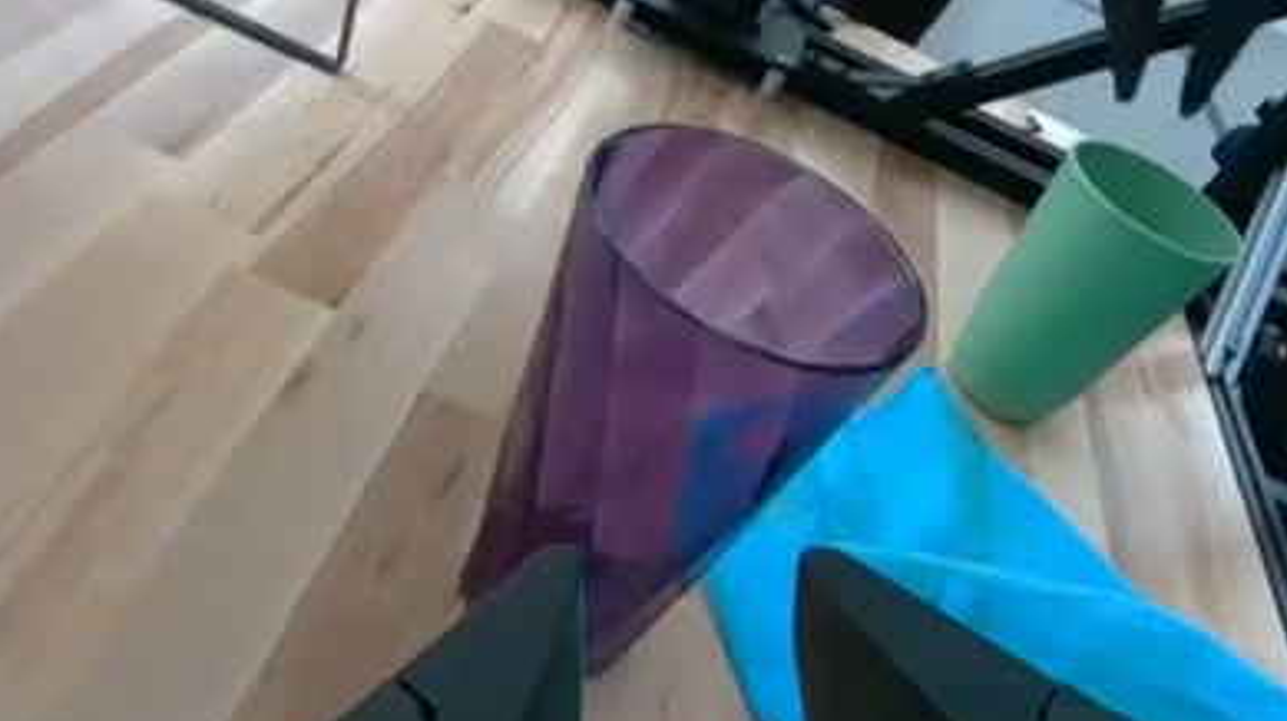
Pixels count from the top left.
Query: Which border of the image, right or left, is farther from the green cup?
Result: left
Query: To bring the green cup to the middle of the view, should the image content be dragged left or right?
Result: left
